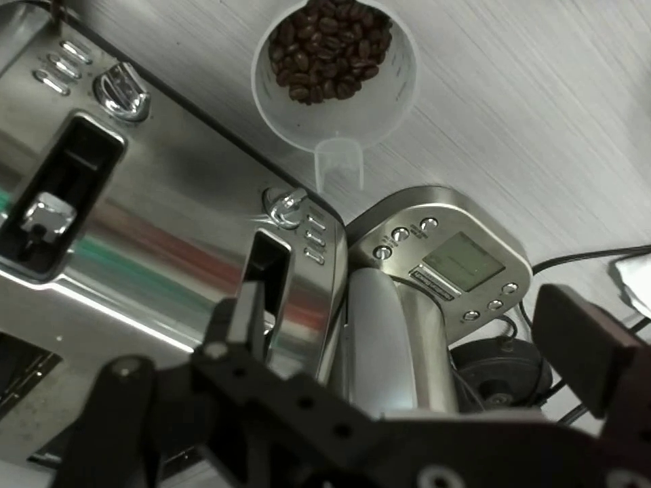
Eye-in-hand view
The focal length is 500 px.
The jar at pixel 336,120 appears at a camera distance of 287 millimetres.
The distance from the camera to the toaster at pixel 160,177 is 273 millimetres.
Of the counter at pixel 499,102 and the surface at 586,400, the camera is closer to the surface at 586,400.
In camera coordinates, the surface at 129,85 has a depth of 263 millimetres.
The camera sees the surface at 555,394 at a depth of 563 millimetres.
In camera coordinates, the surface at 57,334 has a depth of 236 millimetres.
Measured from the camera, the farther of the surface at 638,68 and the surface at 474,390 is the surface at 474,390.
Relative to the camera, the surface at 553,130 sits at a depth of 357 millimetres.
